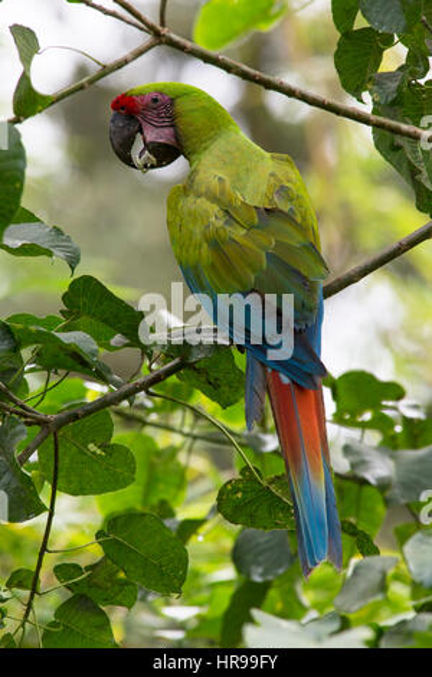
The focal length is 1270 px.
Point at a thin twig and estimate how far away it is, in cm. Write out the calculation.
Location: (45, 533)
Opposite edges: (22, 640), (56, 434)
Size in pixels = √((56 - 22)² + (640 - 434)²) = 209 px
True size ≈ 27.4 cm
Depth = focal length × true size / size in pixels = 1270 × 27.4 / 209 = 166.5 cm
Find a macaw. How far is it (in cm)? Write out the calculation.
Location: (248, 255)
Opposite edges: (174, 82), (339, 566)
Size in pixels = √((339 - 174)² + (566 - 82)²) = 511 px
True size ≈ 85.3 cm
Depth = focal length × true size / size in pixels = 1270 × 85.3 / 511 = 212.0 cm
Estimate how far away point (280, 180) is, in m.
2.18
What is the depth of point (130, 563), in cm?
175.0
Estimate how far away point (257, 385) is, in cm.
192.0
